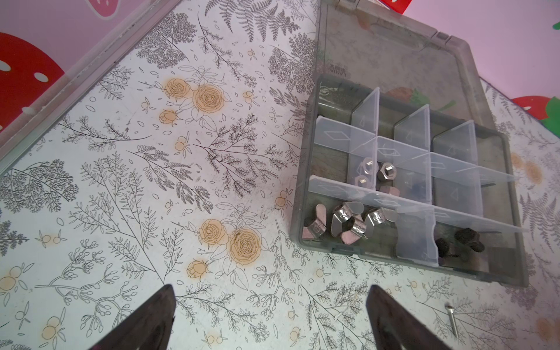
Tell me how far the end effector's fingertips are from the stubby silver screw at column 450, row 308. (Unit: centimetres) 30.3 cm
